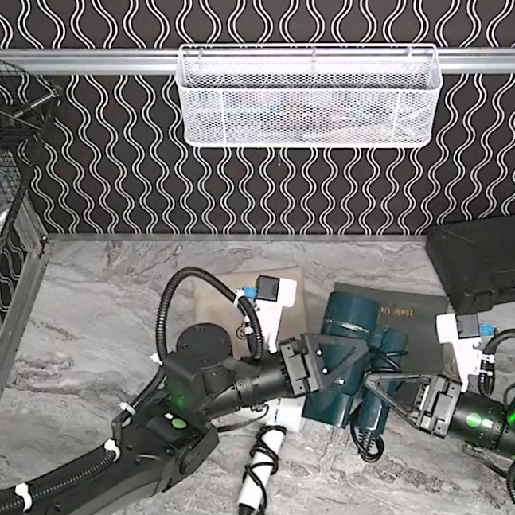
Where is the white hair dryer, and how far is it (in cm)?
(251, 513), 86.0 cm
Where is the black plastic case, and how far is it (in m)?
(491, 260), 1.118 m
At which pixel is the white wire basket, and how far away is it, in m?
(213, 110), 0.886 m
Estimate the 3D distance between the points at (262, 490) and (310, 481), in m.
0.08
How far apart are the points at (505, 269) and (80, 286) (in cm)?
80.8
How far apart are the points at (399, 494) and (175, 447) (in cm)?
43.6
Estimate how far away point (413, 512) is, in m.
0.88
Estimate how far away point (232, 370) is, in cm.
60.2
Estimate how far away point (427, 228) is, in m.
1.25
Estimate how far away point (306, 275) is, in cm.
116.1
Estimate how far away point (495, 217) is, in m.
1.23
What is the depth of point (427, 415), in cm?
64.4
